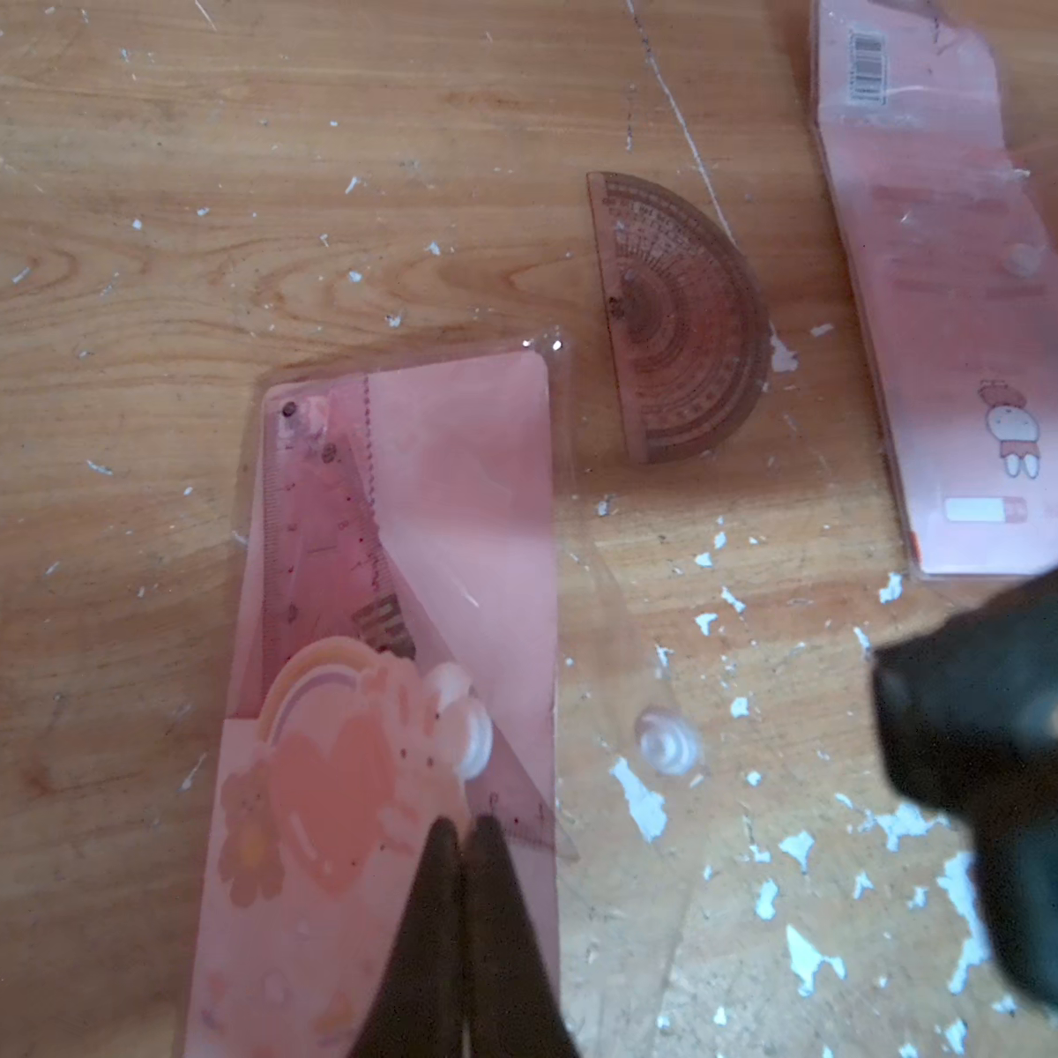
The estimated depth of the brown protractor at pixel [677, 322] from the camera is 19 centimetres.
